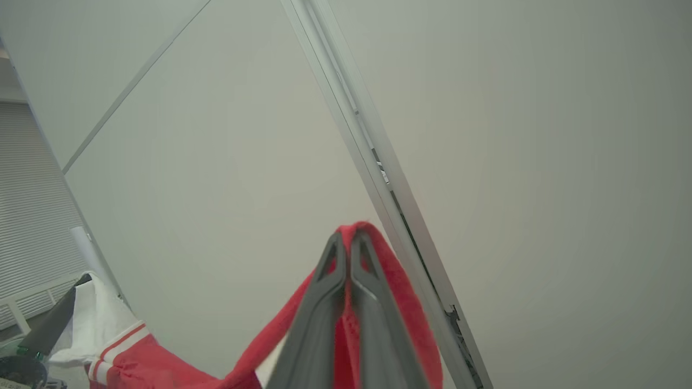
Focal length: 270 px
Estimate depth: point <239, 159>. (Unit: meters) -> It's 0.584 m away.
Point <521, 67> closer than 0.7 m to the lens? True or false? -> True.
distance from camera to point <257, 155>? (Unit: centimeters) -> It's 56.0 cm away.
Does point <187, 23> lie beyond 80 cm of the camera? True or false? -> False.
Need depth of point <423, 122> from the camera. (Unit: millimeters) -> About 423 mm from the camera.
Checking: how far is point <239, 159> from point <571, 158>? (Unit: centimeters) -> Best guess: 59.0 cm.
